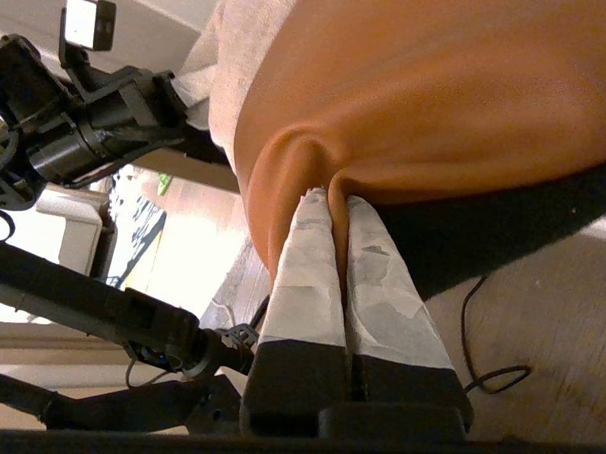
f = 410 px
How far is the spot at pixel (564, 335) from me, looking through this camera? Roughly is fine.
=> 715 mm.
Report the depth value at the spot at pixel (577, 414). Roughly is fine.
=> 674 mm.
Range to the spot at pixel (180, 162)? Roughly is fine.
=> 822 mm.
